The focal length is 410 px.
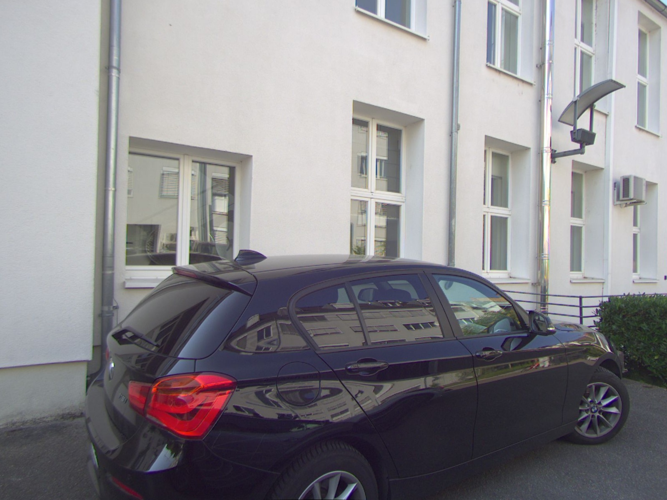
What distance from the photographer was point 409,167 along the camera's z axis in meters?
6.53

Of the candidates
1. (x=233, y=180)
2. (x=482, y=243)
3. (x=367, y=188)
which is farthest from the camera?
(x=482, y=243)

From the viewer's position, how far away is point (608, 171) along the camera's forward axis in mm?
9755

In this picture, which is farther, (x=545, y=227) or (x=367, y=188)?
(x=545, y=227)

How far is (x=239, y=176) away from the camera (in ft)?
16.4

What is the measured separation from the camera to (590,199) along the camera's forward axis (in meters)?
9.62

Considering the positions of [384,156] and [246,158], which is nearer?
[246,158]

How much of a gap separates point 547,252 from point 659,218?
5427 millimetres

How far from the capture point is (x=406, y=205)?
657 cm

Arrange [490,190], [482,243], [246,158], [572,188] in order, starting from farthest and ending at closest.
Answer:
1. [572,188]
2. [490,190]
3. [482,243]
4. [246,158]

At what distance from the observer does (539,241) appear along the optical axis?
7669 millimetres

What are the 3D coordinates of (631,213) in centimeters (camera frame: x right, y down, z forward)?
(797, -93, 1136)

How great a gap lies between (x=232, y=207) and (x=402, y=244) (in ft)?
9.33

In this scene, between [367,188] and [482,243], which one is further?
[482,243]

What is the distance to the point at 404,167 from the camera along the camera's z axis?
21.8 ft

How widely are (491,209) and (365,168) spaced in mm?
3097

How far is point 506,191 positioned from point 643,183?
564cm

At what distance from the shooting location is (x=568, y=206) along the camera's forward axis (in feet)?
33.1

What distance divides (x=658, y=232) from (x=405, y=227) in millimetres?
8884

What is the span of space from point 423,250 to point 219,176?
336 centimetres

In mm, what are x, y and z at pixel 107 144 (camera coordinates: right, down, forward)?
(-2236, -999, 3963)

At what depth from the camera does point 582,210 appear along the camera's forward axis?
9742mm

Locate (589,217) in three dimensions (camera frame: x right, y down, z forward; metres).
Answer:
(5.82, -0.71, 9.62)
